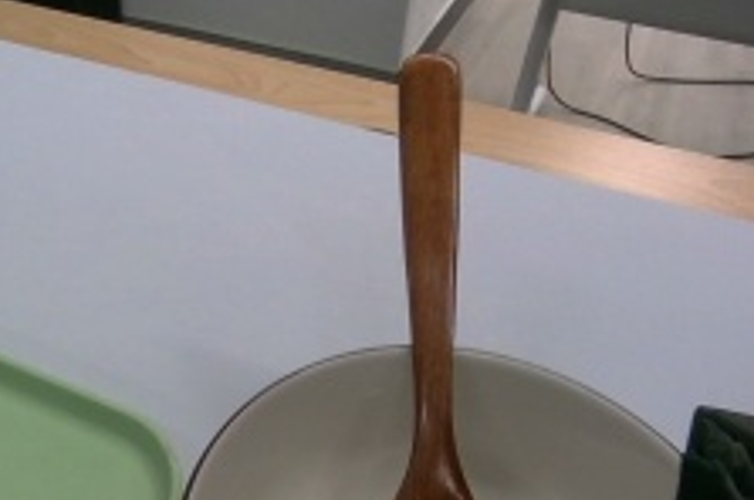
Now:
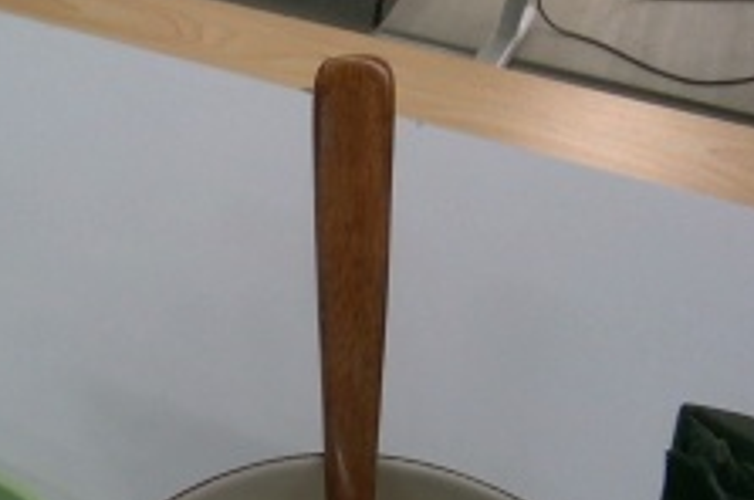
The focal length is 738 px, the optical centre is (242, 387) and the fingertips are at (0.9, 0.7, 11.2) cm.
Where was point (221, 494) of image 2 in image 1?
[319, 379]
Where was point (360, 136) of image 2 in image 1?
[435, 110]
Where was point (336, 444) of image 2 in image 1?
[421, 330]
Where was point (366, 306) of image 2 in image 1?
[442, 234]
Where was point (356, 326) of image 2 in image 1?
[435, 247]
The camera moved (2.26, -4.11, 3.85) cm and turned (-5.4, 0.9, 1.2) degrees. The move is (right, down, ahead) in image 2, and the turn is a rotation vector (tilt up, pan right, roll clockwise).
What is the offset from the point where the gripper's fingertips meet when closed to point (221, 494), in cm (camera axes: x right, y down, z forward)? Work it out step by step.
Match in image 1: (319, 379)
Lens distortion: small
Without the rotation = (319, 379) rotated by (5.4, -0.9, -1.2) degrees = (307, 308)
Disparity in y = 308 − 494 = -186 px
Pixels from centre = 308 − 387 = -79 px
Depth = (focal length × move down − pixels from centre × move ahead) / disparity = (738 × (-4.11) − (-79) × 3.85) / (-186) = (-3033.18 − (-304.15)) / (-186) = -2729.03 / (-186) = 14.7 cm
Right of the camera = (x − centre x) × depth / focal length = (221 − 242) × 14.7 / 738 = -0.4 cm
Down from the camera = (y − centre y) × depth / focal length = (494 − 387) × 14.7 / 738 = 2.1 cm
From the fingertips = (right, down, depth) − fingertips = (-0.4, 2.1, 14.7) − (0.9, 0.7, 11.2) = (-1.3, 1.4, 3.5) cm
Would closing now pinch that exact spot? no
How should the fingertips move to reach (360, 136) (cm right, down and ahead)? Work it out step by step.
Match in image 1: (435, 110)
Lens distortion: small
Without the rotation = (435, 110) rotated by (5.4, -0.9, -1.2) degrees = (424, 25)
Disparity in y = 25 − 136 = -111 px
Pixels from centre = 25 − 387 = -362 px
Depth = (focal length × move down − pixels from centre × move ahead) / disparity = (738 × (-4.11) − (-362) × 3.85) / (-111) = (-3033.18 − (-1393.7)) / (-111) = -1639.48 / (-111) = 14.8 cm
Right of the camera = (x − centre x) × depth / focal length = (360 − 242) × 14.8 / 738 = 2.4 cm
Down from the camera = (y − centre y) × depth / focal length = (136 − 387) × 14.8 / 738 = -5.0 cm
From the fingertips = (right, down, depth) − fingertips = (2.4, -5.0, 14.8) − (0.9, 0.7, 11.2) = (1.5, -5.7, 3.6) cm
Would closing now pinch that exact spot? no
